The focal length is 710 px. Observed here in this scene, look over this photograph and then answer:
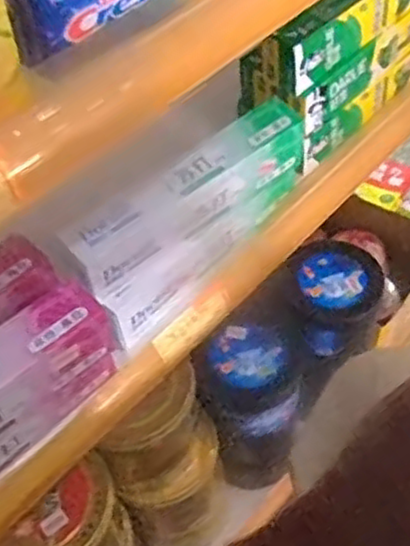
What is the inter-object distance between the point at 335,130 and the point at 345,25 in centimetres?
10.9

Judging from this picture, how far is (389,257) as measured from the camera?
1169 mm

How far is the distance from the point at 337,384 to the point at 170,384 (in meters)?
0.190

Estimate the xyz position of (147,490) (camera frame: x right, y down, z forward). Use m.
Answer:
(-0.063, 0.245, 0.803)

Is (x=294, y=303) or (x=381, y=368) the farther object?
(x=294, y=303)

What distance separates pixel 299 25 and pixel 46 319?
337 mm

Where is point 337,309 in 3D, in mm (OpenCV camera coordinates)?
(166, 46, 875)

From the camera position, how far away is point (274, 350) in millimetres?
829

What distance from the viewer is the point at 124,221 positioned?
0.564 meters

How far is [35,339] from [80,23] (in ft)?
0.688

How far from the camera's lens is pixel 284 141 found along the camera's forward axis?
614 millimetres

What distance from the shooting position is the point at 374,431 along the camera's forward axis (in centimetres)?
54.1

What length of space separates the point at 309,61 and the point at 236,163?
0.132m

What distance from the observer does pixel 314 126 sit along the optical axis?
688mm

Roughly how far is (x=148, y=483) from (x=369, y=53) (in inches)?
20.38

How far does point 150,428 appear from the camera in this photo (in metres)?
0.727

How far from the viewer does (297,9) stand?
20.87 inches

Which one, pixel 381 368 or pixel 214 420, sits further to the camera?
pixel 214 420

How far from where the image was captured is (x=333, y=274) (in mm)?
899

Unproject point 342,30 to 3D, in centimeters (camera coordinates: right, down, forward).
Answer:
(12.8, -22.3, 65.6)
